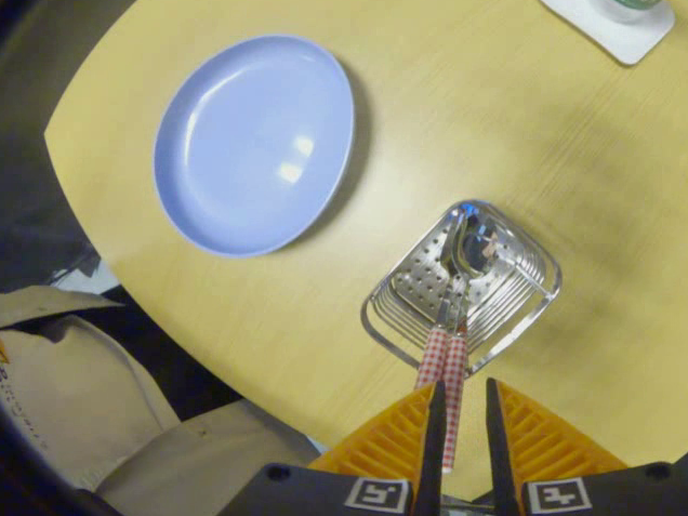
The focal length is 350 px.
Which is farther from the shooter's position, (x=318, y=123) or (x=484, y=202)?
(x=318, y=123)

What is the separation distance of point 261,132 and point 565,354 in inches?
14.14

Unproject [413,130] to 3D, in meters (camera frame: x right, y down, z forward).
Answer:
(0.051, -0.120, 0.270)

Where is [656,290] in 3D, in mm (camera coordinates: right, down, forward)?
(267, 37, 221)

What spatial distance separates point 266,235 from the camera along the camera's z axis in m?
0.308

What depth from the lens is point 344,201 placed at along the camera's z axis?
0.297 meters

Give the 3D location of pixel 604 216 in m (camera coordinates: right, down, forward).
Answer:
(0.208, -0.039, 0.230)

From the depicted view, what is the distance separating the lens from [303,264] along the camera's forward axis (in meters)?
0.318

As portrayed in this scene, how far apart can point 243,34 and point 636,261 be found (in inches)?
18.82

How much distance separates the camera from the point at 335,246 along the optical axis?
0.306 meters

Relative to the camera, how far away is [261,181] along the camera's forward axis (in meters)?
0.312

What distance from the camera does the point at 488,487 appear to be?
1.025ft

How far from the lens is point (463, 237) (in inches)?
9.86

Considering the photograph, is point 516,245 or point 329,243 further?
point 329,243

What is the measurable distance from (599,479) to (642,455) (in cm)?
40.0

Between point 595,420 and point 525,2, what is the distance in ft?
1.607

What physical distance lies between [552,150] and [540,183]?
0.034 m

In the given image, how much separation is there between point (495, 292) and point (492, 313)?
0.021m

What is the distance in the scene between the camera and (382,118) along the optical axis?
0.276 m

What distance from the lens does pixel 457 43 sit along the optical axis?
24.5 cm
